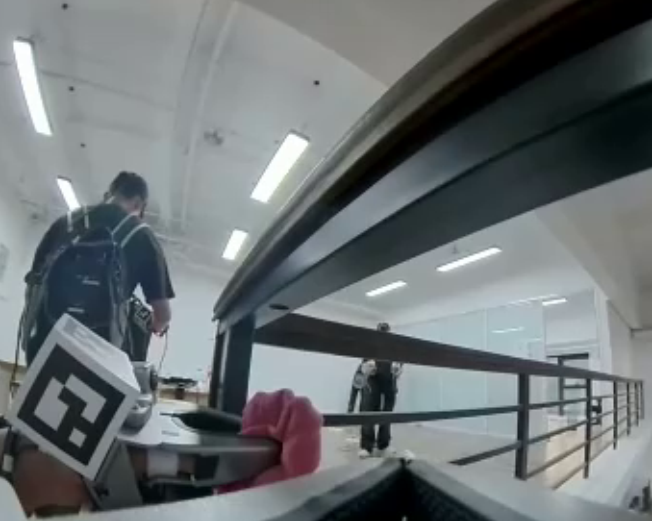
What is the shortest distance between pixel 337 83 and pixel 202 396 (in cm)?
275.4

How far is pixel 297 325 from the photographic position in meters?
0.621

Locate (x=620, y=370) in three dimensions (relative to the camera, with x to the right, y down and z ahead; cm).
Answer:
(419.3, 143.5, 262.1)

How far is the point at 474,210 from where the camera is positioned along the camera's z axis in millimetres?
119

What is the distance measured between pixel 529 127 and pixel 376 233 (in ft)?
0.292

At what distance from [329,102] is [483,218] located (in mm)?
3172

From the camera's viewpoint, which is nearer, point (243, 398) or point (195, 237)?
point (243, 398)

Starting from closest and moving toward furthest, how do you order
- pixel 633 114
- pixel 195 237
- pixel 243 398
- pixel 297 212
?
pixel 633 114
pixel 297 212
pixel 243 398
pixel 195 237

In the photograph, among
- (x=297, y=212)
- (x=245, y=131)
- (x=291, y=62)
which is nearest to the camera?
(x=297, y=212)

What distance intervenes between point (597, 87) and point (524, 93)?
23 mm

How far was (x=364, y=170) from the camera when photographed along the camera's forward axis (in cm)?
14.1

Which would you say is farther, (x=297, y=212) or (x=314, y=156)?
(x=314, y=156)

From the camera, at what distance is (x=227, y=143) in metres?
3.549

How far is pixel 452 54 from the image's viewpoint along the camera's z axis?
0.317 ft

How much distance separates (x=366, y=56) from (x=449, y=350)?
1.202 metres

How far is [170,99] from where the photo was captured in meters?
2.978

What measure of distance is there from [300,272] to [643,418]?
21.934 ft

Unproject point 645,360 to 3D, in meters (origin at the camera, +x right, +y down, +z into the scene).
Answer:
(6.002, 1.656, 3.202)

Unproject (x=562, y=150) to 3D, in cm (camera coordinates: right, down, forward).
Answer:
(7.6, -4.2, 7.7)

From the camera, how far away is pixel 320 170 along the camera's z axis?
7.16 inches

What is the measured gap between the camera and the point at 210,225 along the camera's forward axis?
5.269m

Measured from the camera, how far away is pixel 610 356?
7.915 feet

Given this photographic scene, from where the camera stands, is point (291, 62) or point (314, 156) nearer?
point (291, 62)
